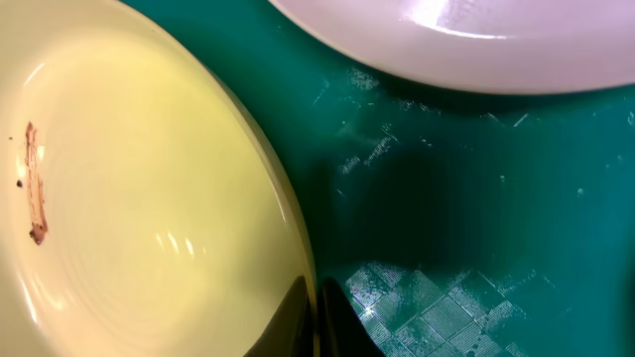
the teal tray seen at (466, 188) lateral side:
right
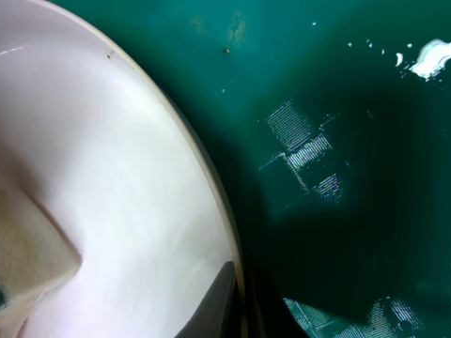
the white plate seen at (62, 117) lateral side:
left
